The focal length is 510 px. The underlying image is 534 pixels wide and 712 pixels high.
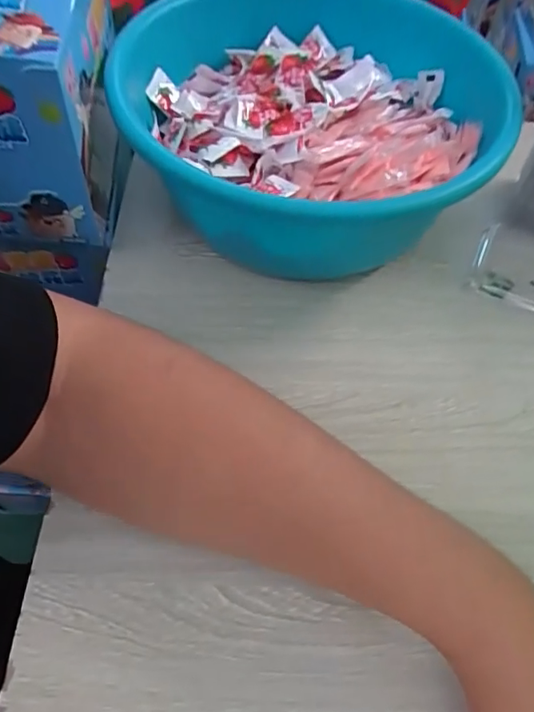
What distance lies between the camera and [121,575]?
270mm

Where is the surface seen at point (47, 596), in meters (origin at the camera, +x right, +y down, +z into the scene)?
(-0.117, 0.128, 0.263)

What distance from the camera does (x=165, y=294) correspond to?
388 mm

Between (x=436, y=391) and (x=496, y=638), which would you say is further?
(x=436, y=391)

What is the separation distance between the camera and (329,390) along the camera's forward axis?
34.2 centimetres

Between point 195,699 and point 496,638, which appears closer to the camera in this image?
point 496,638

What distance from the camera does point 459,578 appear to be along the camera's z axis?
19.3cm

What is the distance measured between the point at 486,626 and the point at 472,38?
38.9cm

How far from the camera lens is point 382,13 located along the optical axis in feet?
1.378

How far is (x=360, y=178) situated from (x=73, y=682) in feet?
1.085

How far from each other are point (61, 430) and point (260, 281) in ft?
0.627

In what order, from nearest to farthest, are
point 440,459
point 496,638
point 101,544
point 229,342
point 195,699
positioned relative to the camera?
point 496,638
point 195,699
point 101,544
point 440,459
point 229,342

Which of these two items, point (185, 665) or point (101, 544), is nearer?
point (185, 665)

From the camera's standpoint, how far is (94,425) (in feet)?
0.813

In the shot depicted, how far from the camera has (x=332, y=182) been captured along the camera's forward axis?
35.2cm

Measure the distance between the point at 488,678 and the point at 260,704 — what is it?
0.115 m

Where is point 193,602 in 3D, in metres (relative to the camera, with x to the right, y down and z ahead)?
(-0.040, 0.133, 0.264)

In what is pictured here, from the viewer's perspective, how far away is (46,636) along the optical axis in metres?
0.252

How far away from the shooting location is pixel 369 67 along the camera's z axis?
1.345 feet

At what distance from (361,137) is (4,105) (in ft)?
0.736

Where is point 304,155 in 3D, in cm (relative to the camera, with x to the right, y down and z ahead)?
(2.7, -13.7, 36.6)

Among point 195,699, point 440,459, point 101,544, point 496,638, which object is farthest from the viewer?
point 440,459

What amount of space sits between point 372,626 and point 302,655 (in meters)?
0.041
